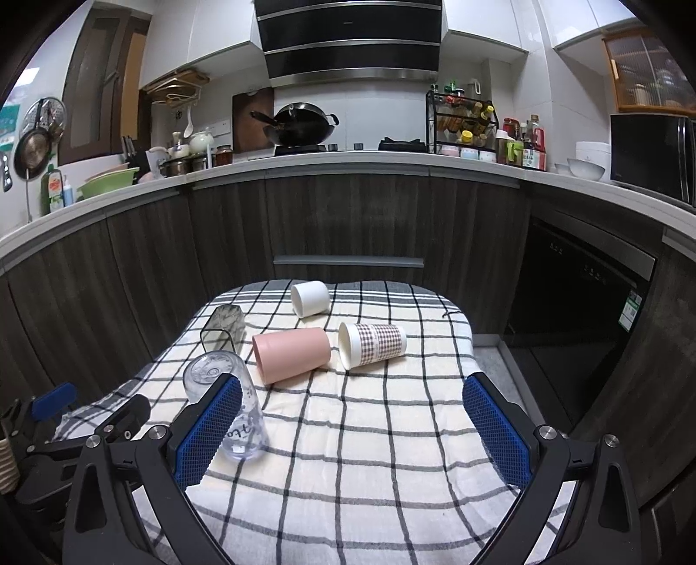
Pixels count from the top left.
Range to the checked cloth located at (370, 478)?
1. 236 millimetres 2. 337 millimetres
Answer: 1
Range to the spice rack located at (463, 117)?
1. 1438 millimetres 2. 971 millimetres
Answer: 2
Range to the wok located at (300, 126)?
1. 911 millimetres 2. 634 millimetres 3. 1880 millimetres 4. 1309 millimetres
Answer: 1
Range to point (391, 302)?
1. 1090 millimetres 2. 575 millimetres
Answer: 2
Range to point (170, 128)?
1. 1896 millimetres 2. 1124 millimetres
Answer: 2
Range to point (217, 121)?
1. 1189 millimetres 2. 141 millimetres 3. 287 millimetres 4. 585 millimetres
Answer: 1
